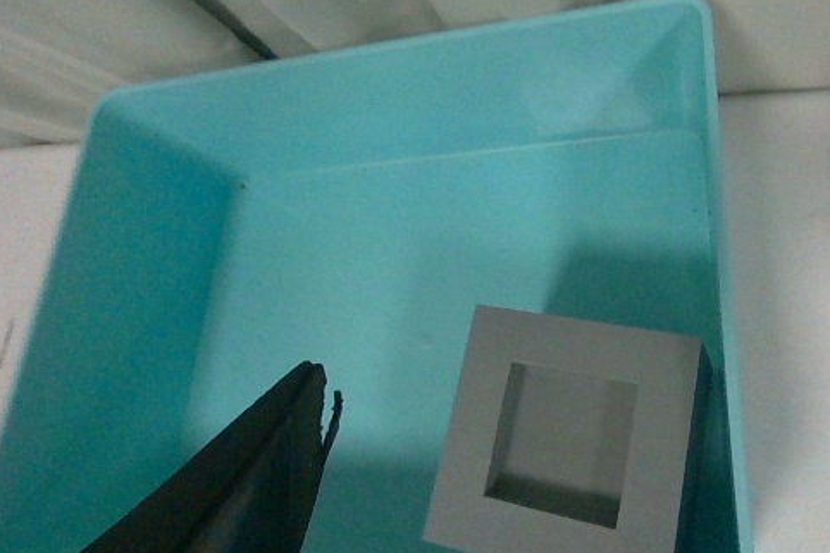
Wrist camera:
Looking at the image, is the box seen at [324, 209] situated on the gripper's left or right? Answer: Left.
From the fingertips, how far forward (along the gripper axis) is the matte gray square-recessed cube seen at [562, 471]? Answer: 9.6 cm.
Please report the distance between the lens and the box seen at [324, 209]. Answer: 42.0 cm.
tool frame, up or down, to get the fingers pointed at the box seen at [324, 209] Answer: Down.
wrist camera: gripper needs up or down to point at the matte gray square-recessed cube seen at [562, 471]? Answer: Down.
